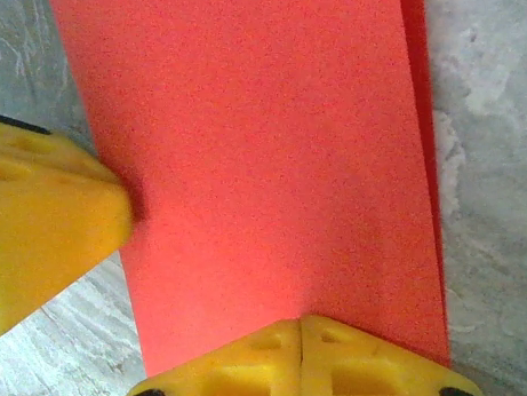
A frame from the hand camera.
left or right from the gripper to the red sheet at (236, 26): left
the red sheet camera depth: 8.3 centimeters
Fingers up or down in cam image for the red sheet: up
